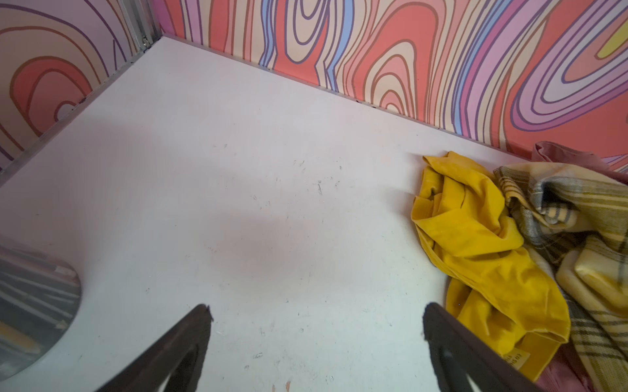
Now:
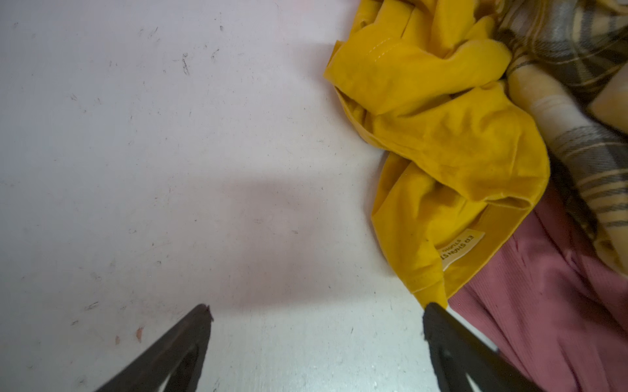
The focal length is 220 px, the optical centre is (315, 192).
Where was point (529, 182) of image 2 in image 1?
[559, 324]
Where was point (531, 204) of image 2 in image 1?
[565, 340]
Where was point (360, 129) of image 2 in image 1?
[434, 257]
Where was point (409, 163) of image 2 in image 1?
[471, 290]
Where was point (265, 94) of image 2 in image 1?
[367, 217]
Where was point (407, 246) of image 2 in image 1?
hidden
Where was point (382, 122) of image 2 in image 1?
[451, 257]
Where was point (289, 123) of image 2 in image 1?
[383, 241]
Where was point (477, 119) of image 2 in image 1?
[519, 273]
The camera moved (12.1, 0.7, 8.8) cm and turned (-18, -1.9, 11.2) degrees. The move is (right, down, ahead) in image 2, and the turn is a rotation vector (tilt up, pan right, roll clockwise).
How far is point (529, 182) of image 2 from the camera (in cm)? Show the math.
In image 1: (559, 324)
Lens distortion: small, but non-square pixels can throw off triangulation
Depth: about 12.6 cm
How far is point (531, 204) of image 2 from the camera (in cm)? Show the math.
In image 1: (565, 340)
Lens distortion: small, but non-square pixels can throw off triangulation
Depth: about 11.7 cm
